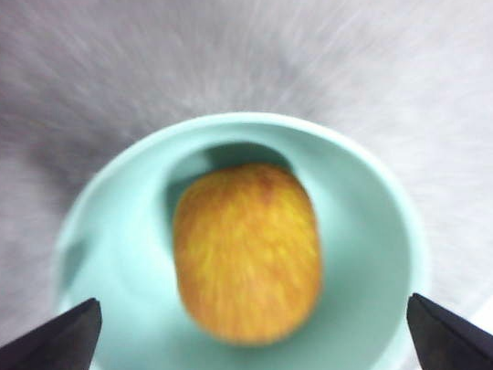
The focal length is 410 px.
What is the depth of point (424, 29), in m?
0.171
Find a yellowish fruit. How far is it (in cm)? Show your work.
Pixel: (247, 253)
Edge pixels: (236, 167), (258, 343)
Apparent size = sqrt((258 - 236)^2 + (343 - 167)^2) = 177 px
Real size: about 6.8 cm
Depth = focal length * real size / apparent size = 410 * 6.8 / 177 = 15.8 cm
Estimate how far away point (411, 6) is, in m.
0.168
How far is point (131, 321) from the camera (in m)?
0.167
